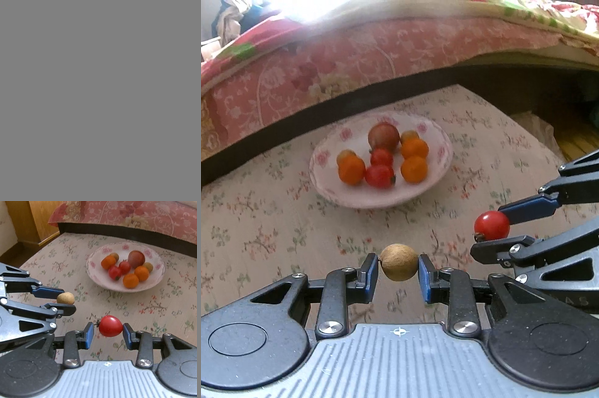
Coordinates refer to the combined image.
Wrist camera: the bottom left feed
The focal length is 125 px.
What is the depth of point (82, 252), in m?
0.368
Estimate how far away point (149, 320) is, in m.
0.219
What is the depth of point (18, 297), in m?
0.271
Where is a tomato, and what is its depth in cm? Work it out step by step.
Position in the image: (110, 326)
Edges: (103, 316), (116, 335)
Size in pixels = sqrt((116 - 103)^2 + (335 - 316)^2) = 23 px
Real size: about 2.7 cm
Distance = focal length * real size / size in pixels = 125 * 2.7 / 23 = 14.7 cm
